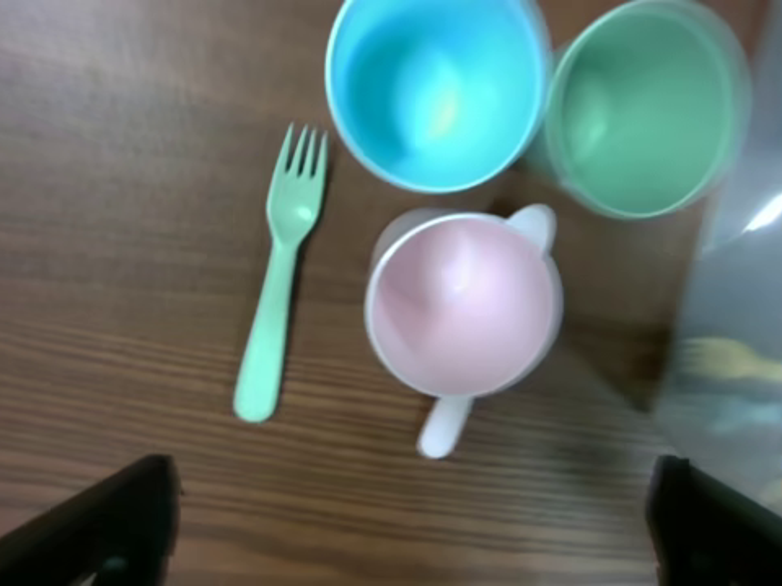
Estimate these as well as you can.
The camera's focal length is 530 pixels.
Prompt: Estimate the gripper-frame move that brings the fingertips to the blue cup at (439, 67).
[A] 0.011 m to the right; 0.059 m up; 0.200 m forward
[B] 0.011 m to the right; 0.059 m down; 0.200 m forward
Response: [A] 0.011 m to the right; 0.059 m up; 0.200 m forward

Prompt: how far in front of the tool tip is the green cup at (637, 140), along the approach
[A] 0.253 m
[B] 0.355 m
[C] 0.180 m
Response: [C] 0.180 m

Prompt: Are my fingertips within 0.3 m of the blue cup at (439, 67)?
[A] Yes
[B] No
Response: [A] Yes

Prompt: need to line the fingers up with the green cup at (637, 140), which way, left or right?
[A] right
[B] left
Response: [A] right

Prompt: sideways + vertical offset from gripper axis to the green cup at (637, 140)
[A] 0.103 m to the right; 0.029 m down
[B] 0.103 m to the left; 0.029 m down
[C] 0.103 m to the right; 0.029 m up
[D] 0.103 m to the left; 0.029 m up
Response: [C] 0.103 m to the right; 0.029 m up

